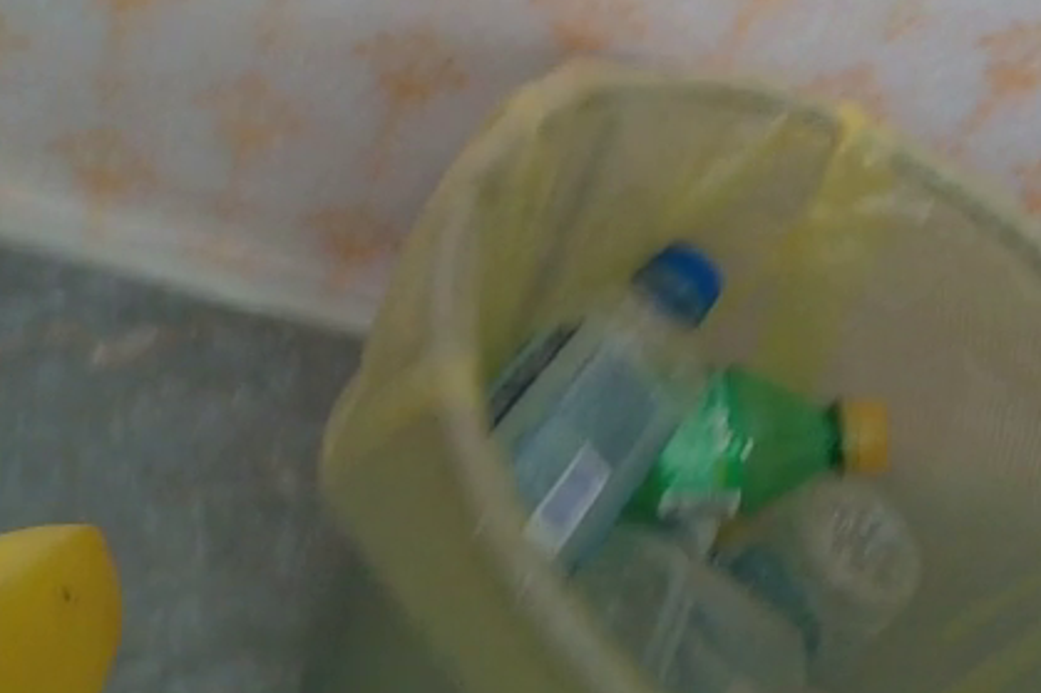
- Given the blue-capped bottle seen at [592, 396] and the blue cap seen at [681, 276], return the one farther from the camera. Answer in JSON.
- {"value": "blue cap"}
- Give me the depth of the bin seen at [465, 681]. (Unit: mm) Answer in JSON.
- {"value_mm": 214}
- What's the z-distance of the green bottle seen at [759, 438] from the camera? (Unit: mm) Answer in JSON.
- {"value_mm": 390}
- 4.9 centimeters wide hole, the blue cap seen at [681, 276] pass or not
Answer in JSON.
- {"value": true}
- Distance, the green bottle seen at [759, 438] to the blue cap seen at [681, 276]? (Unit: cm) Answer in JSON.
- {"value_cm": 7.2}
